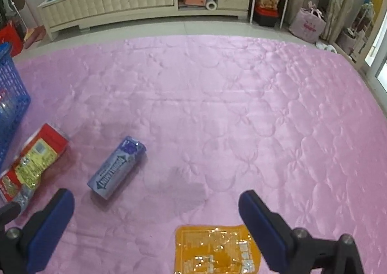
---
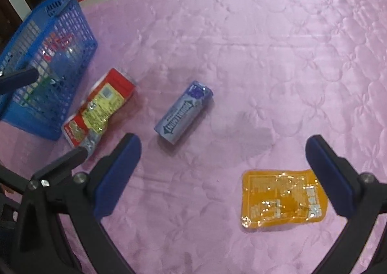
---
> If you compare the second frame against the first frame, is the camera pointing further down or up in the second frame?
Down.
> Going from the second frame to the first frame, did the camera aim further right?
Yes.
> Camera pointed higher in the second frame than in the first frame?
No.
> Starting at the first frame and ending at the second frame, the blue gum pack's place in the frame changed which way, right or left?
Right.
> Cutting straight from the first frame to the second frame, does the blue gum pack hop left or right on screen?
Right.
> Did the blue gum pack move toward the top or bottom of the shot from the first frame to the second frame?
Top.
